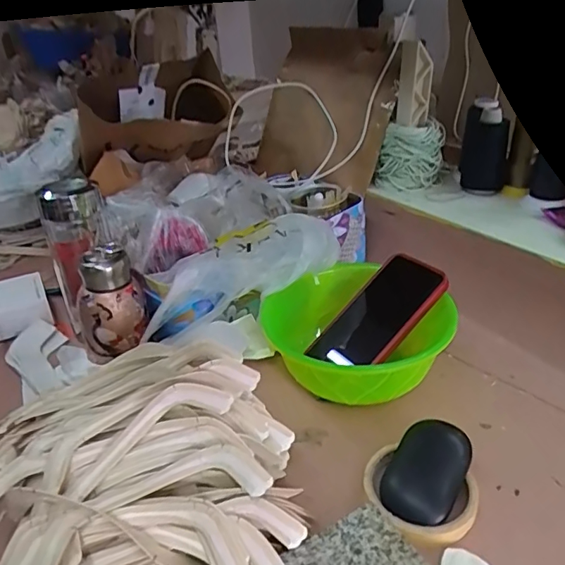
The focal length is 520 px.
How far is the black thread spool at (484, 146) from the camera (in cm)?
72.4
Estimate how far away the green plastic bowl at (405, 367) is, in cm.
53.6
